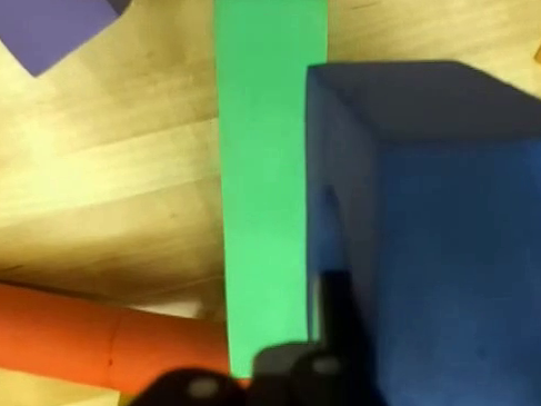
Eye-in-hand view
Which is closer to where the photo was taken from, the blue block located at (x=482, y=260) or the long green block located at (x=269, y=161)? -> blue block
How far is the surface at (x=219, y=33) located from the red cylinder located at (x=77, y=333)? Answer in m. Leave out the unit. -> 0.159
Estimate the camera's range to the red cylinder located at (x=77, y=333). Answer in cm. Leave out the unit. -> 35.7
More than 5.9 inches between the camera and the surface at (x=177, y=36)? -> Yes
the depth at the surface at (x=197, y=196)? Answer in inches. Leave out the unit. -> 14.7
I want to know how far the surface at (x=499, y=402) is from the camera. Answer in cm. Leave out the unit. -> 13.7
